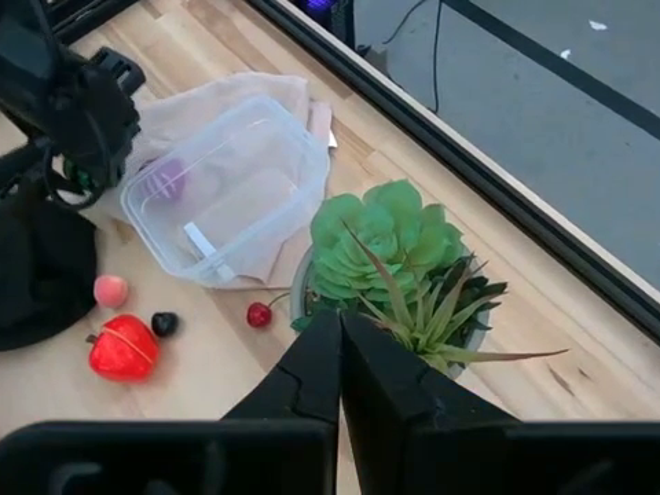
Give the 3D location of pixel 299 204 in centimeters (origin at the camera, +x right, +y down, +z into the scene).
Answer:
(-2.9, -3.9, 40.8)

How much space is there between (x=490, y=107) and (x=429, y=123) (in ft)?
3.676

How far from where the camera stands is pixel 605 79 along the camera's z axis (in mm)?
1492

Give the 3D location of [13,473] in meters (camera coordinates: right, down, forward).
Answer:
(-0.026, 0.019, 0.035)

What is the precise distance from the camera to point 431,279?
0.878ft

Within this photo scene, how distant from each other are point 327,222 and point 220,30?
427mm

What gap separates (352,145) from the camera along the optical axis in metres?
0.498

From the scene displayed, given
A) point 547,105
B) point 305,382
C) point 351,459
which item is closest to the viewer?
point 305,382

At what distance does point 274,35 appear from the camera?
57.8 centimetres

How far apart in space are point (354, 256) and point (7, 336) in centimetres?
35.5

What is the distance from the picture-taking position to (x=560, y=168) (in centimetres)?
137.7

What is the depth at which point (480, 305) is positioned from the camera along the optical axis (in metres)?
0.263

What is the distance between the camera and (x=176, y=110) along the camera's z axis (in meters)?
0.526

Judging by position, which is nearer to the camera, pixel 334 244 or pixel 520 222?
pixel 334 244

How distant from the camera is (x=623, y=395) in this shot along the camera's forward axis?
1.245 ft

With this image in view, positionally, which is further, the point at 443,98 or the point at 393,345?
the point at 443,98

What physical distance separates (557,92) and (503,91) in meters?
0.164
